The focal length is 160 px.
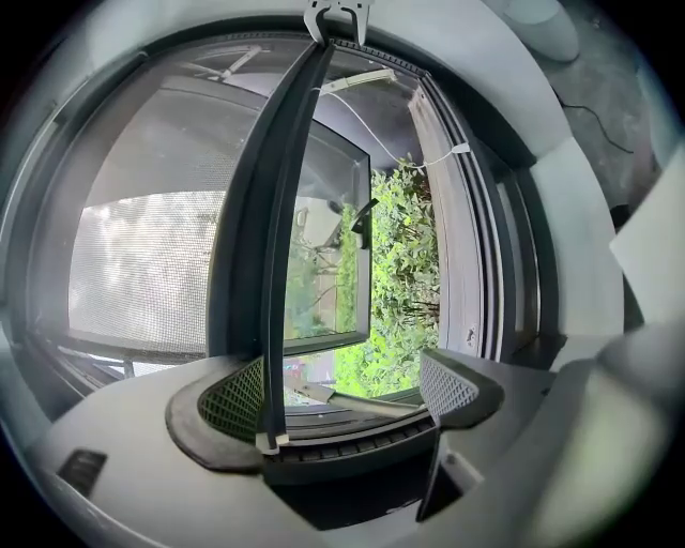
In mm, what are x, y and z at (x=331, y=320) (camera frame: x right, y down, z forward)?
(-36, 134, 444)

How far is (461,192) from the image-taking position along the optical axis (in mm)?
195

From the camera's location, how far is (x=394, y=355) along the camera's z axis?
0.512 m

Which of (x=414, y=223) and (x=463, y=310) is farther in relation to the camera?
(x=414, y=223)

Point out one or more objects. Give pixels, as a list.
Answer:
- mesh (140, 269)

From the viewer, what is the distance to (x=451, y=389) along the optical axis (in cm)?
6.1

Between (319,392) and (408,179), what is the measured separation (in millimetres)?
654

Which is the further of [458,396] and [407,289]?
[407,289]

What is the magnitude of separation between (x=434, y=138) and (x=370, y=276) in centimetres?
38.8

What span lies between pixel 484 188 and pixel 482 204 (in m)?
0.024

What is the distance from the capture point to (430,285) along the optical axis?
1.355 feet

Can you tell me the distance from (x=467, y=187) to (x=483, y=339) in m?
0.205

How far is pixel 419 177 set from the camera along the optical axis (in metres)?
0.479

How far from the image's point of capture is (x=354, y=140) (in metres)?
0.545

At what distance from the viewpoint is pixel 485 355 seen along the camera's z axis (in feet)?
0.491

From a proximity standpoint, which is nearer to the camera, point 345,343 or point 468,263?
point 468,263

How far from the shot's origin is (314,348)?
0.363 m

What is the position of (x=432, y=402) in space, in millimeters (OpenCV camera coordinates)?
(53, 78, 74)
